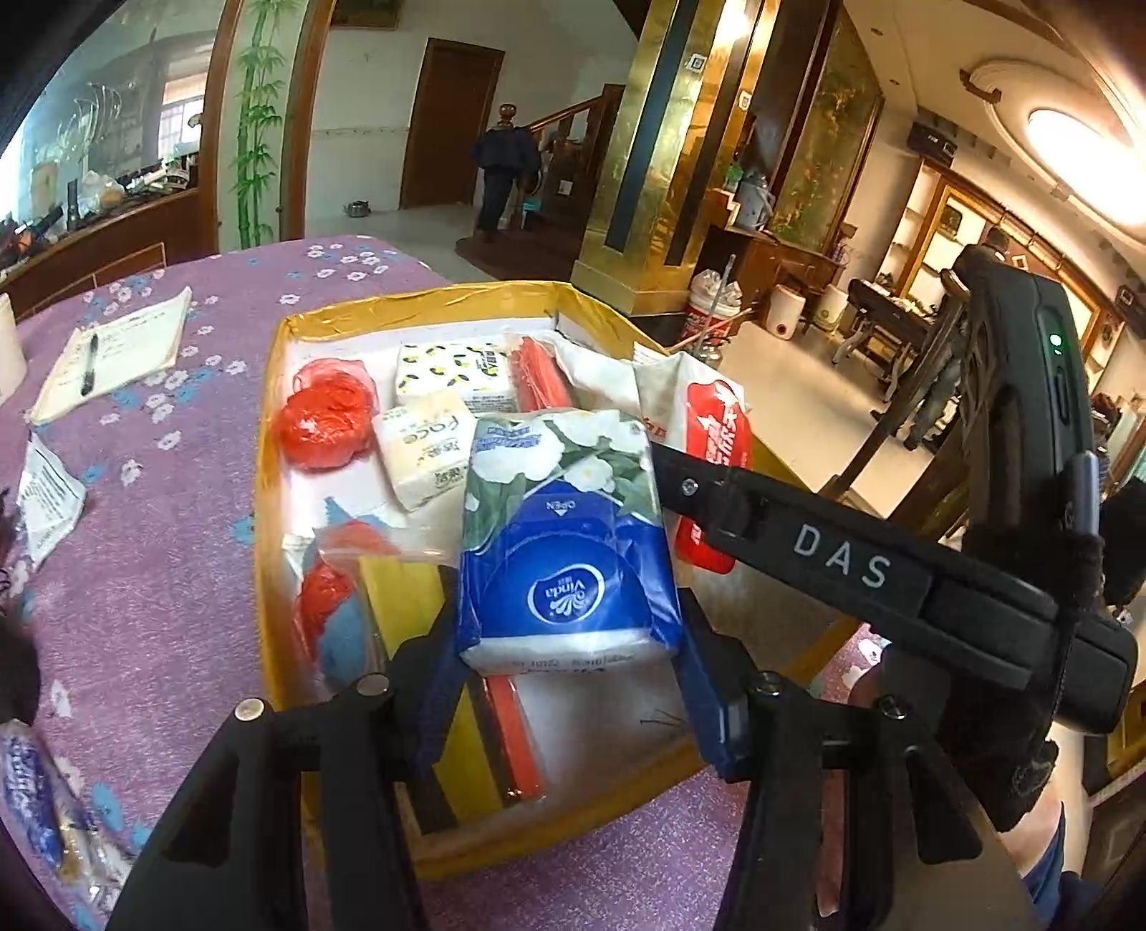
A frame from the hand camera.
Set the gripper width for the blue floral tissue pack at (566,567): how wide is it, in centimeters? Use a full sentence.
To fit around the blue floral tissue pack at (566,567), the fingers should spread 4.9 cm.
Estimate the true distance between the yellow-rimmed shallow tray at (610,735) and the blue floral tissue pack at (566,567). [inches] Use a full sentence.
As the crow flies, the yellow-rimmed shallow tray at (610,735) to the blue floral tissue pack at (566,567) is 3.3 in.
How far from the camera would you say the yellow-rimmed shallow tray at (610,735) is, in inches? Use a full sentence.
The camera is separated from the yellow-rimmed shallow tray at (610,735) by 5.5 in.
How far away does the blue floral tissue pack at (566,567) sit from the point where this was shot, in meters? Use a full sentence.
Seen from the camera, the blue floral tissue pack at (566,567) lies at a depth of 0.100 m.
